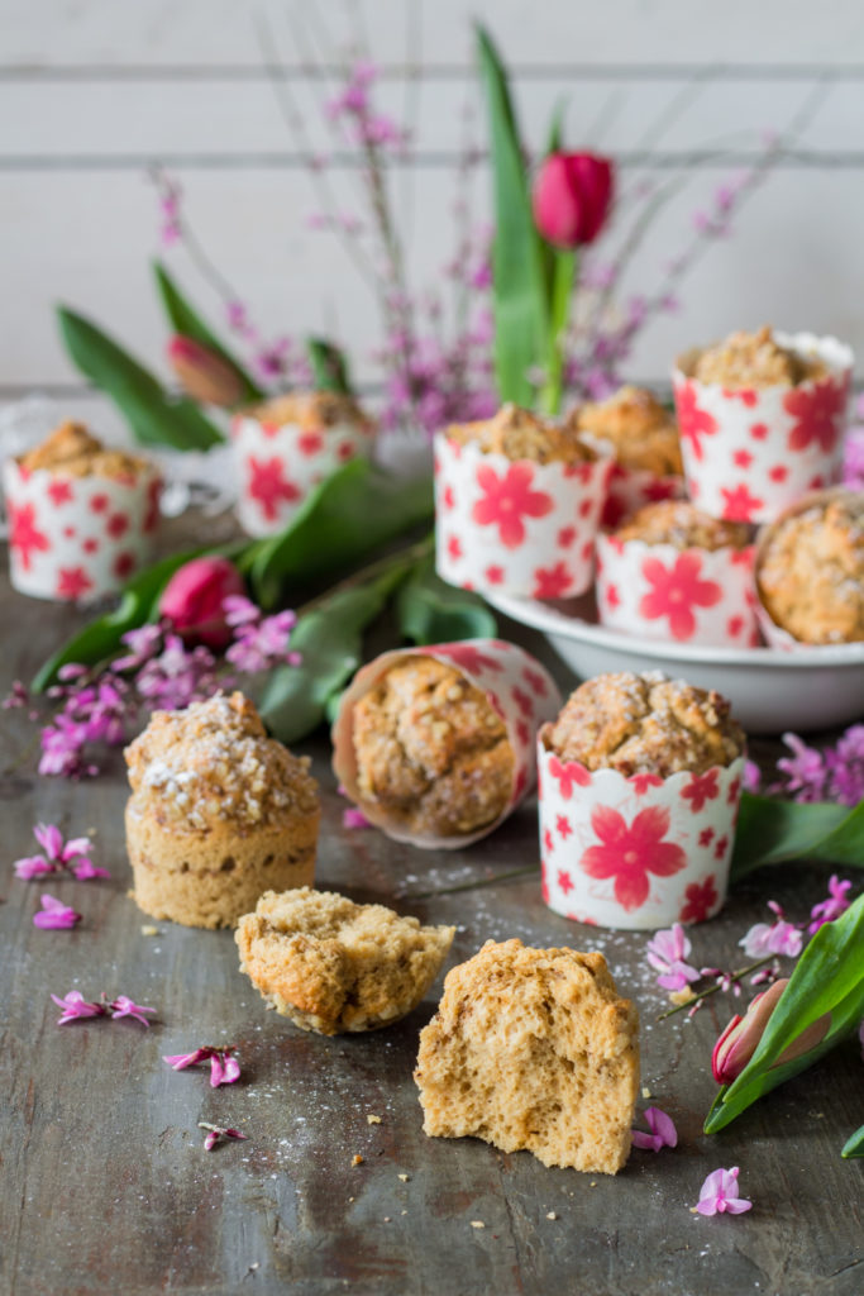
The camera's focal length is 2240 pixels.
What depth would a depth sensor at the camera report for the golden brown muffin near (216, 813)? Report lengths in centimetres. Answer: 64.2 cm
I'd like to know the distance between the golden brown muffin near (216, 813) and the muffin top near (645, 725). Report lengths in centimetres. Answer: 12.6 cm
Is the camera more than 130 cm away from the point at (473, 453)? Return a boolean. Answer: False
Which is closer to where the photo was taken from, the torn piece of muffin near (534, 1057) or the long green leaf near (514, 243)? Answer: The torn piece of muffin
